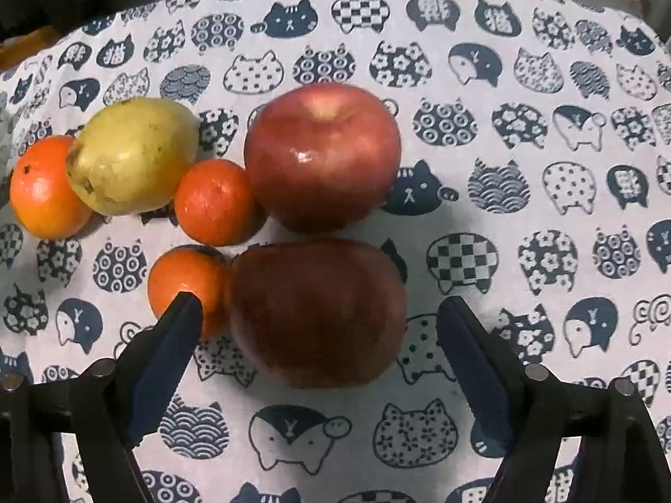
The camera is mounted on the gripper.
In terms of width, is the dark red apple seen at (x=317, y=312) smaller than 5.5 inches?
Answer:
Yes
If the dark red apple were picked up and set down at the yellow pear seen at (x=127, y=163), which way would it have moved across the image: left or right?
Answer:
left
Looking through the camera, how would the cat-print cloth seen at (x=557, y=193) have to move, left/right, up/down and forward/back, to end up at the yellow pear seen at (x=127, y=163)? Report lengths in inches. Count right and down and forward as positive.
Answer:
(-9.2, -0.5, -1.3)
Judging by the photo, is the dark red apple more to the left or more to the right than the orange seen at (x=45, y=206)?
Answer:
right
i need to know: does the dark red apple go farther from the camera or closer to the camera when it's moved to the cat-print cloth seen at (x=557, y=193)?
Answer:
farther
